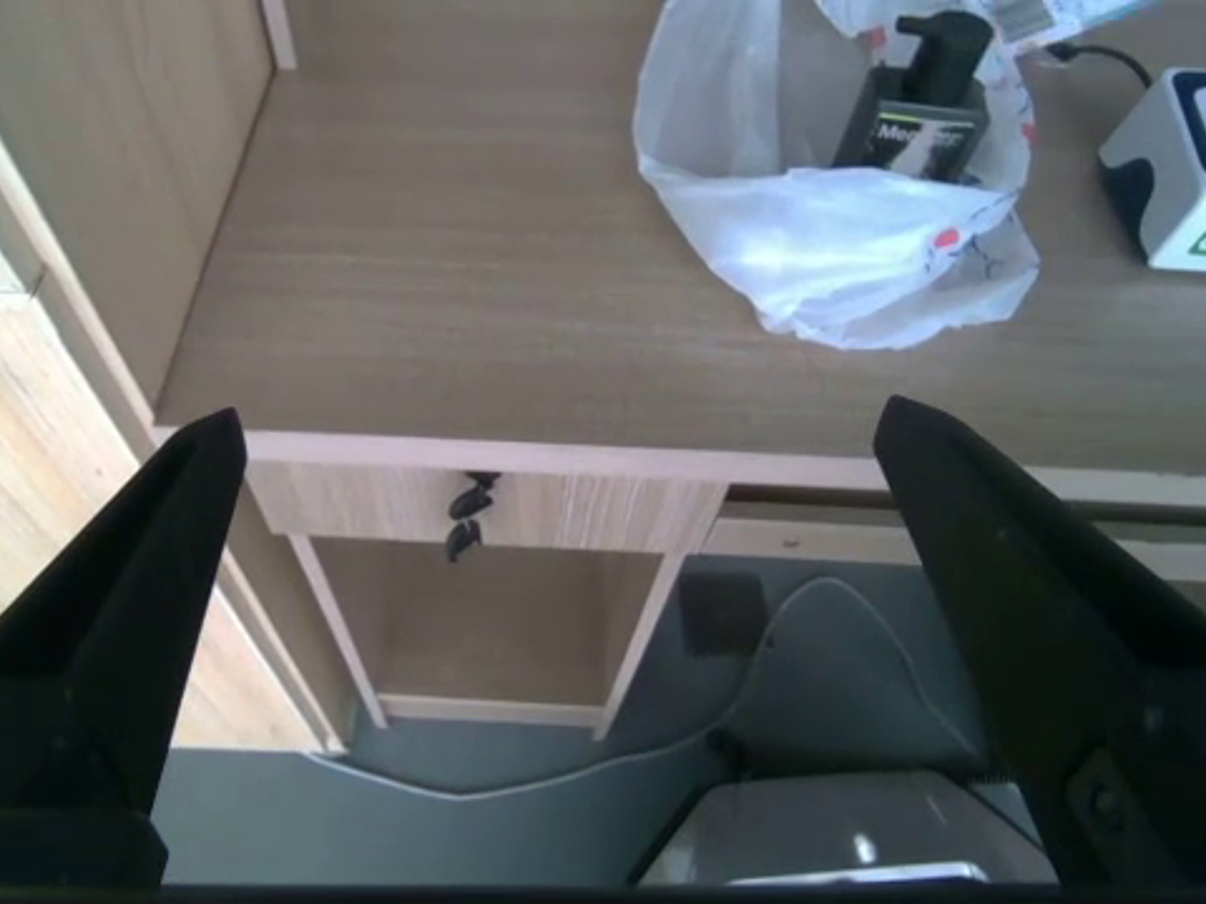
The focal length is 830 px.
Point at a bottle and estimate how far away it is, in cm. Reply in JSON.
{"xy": [918, 124], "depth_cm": 44.1}
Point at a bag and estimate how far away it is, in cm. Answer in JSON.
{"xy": [873, 259], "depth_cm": 42.9}
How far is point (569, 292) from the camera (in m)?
0.493
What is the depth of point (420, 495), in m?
0.505
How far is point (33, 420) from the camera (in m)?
0.412
